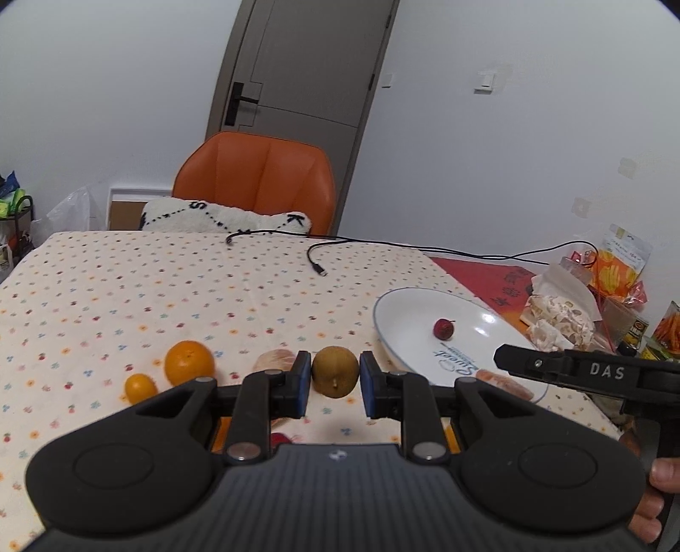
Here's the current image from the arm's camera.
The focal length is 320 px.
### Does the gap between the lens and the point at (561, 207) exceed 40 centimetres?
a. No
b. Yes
b.

